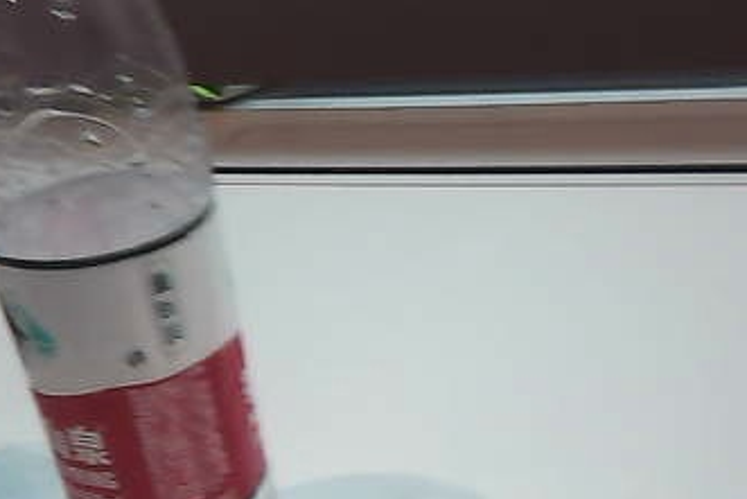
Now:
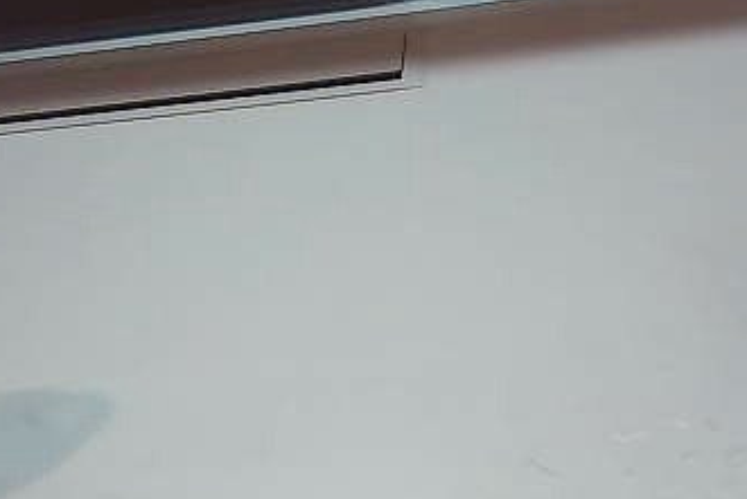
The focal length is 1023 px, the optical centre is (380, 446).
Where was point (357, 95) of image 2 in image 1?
[740, 187]
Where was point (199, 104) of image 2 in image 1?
[574, 177]
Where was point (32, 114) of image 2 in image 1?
[392, 166]
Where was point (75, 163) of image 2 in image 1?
[438, 226]
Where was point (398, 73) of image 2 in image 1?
out of view
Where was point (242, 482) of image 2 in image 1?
out of view
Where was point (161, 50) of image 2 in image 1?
[520, 112]
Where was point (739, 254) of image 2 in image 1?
out of view
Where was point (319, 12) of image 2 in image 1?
[690, 88]
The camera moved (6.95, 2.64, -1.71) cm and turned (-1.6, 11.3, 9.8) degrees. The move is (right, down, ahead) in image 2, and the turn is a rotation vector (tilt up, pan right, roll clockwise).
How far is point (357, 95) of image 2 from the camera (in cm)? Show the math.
Match in image 1: (740, 187)
Lens distortion: small
Without the rotation = (740, 187) rotated by (1.6, -11.3, -9.8) degrees = (479, 130)
Parallax in x = 479 - 357 = 122 px
Pixels from centre = 479 - 380 = 99 px
Depth = (focal length * move right - pixels from centre * move ahead) / parallax = (1023 * 6.95 - 99 * (-1.71)) / 122 = (7109.85 - (-169.29)) / 122 = 7279.14 / 122 = 59.7 cm
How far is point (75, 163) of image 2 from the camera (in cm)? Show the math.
Match in image 1: (438, 226)
Lens distortion: small
Without the rotation = (438, 226) rotated by (1.6, -11.3, -9.8) degrees = (194, 204)
Parallax in x = 194 - 75 = 119 px
Pixels from centre = 194 - 380 = -186 px
Depth = (focal length * move right - pixels from centre * move ahead) / parallax = (1023 * 6.95 - (-186) * (-1.71)) / 119 = (7109.85 - 318.06) / 119 = 6791.79 / 119 = 57.1 cm
